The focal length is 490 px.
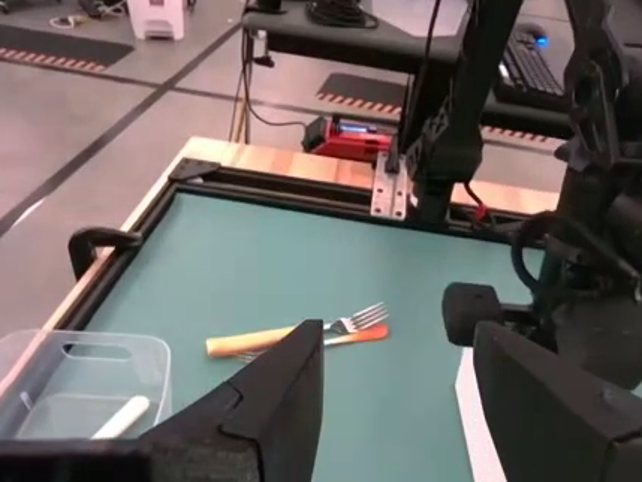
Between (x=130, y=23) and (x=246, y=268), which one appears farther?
(x=130, y=23)

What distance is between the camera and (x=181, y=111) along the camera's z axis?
276.9 centimetres

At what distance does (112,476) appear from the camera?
1.39 inches

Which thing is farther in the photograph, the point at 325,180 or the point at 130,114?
the point at 130,114

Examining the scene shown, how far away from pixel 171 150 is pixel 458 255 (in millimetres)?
2056

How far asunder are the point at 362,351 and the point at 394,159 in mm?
382

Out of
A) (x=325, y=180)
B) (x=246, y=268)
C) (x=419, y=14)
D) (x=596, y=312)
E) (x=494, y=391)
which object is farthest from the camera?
(x=419, y=14)

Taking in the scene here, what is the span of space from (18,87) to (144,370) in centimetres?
296.2

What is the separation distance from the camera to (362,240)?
26.03 inches

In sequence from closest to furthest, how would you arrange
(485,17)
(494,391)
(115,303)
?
1. (494,391)
2. (485,17)
3. (115,303)

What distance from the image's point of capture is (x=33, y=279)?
172.3 cm

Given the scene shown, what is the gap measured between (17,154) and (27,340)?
2.25 meters

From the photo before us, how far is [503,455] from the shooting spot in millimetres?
86

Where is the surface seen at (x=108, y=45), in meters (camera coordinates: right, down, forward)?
(-1.416, -1.307, 3.384)

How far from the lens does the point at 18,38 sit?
3.33m

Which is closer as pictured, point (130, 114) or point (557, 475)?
point (557, 475)

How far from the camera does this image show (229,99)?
294.1cm

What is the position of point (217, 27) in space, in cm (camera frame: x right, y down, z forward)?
(-79.7, -166.2, 388.8)

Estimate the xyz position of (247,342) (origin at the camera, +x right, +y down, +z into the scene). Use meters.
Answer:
(-0.075, 0.104, 0.504)

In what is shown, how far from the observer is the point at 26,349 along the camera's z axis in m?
0.42

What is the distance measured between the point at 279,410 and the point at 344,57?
0.97m

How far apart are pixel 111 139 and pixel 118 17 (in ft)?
6.20

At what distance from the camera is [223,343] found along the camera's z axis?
0.50 metres
